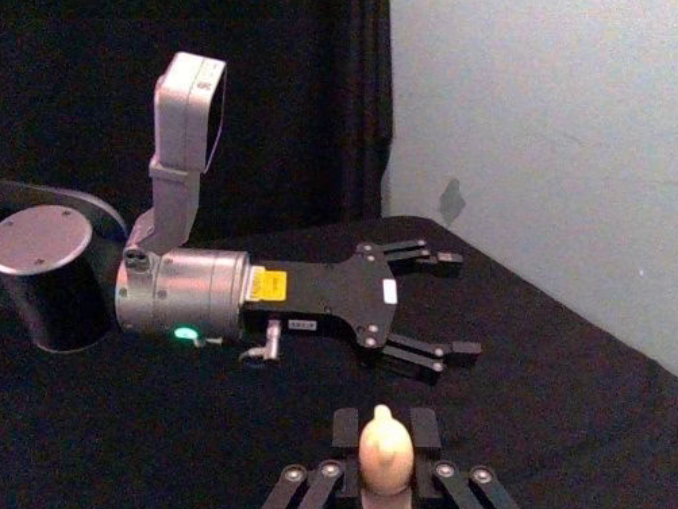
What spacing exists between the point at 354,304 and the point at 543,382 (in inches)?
8.98

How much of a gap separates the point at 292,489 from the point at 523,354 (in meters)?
0.419

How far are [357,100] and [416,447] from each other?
0.821 metres

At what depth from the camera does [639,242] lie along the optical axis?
488mm

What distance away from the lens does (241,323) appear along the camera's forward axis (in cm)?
33.2

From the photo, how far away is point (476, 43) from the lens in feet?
2.201

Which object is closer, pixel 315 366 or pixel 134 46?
pixel 315 366

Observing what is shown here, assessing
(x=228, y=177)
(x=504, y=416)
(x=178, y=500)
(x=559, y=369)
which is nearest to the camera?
(x=178, y=500)

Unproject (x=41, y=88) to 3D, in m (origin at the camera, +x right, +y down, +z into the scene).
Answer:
(-0.434, -0.242, 0.787)

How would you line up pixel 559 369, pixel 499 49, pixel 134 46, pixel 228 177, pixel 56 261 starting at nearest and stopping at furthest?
pixel 56 261, pixel 559 369, pixel 499 49, pixel 134 46, pixel 228 177

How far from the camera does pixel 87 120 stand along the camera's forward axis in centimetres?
82.3

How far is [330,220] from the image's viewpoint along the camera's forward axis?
1.016 metres

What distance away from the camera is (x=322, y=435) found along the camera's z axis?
40.3 cm

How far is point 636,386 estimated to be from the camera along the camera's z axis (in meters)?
0.449

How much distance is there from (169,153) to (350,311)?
5.63 inches

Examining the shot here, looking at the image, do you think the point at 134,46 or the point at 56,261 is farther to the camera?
the point at 134,46

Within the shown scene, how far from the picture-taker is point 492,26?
2.091ft

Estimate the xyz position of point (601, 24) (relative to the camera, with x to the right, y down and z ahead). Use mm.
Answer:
(248, -217, 490)

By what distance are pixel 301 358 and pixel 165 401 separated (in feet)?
0.410

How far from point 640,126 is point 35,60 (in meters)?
0.785

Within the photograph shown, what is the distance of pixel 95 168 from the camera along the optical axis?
0.850 metres

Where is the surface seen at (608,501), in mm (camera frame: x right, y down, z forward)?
(179, 164, 343)

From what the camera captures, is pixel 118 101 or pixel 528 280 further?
pixel 118 101
